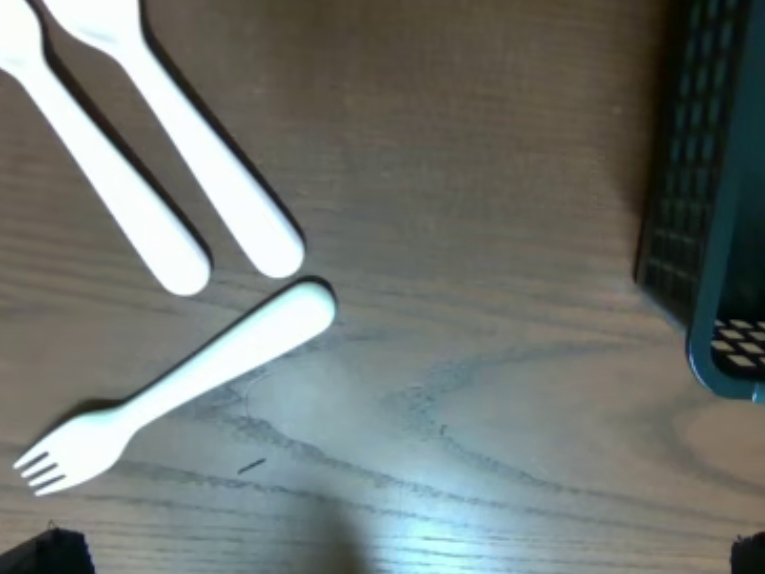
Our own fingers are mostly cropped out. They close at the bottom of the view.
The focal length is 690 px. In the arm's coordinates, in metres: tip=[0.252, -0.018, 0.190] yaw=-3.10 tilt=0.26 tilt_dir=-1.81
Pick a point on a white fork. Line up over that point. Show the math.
White fork: at (83, 448)
Spot straight below the gripper: (365, 309)
Error right in the image ≈ -0.124 m
Error up in the image ≈ -0.061 m
Image right, in the arm's axes = (cos(yaw), sin(yaw)) = (cos(-3.10), sin(-3.10)) = (-0.999, -0.042)
Image up, in the arm's axes = (-sin(yaw), cos(yaw)) = (0.042, -0.999)
Move = error right · image right + error up · image up = -0.124 · (-0.999, -0.042) + (-0.061) · (0.042, -0.999) = (0.121, 0.066) m
New position = tip + move = (0.252, -0.018) + (0.121, 0.066) = (0.373, 0.048) m
Distance to move = √(0.121² + 0.066²) = 0.138 m
Lined up before moving (within 0.02 m)? 0.138 ≥ 0.02, so no
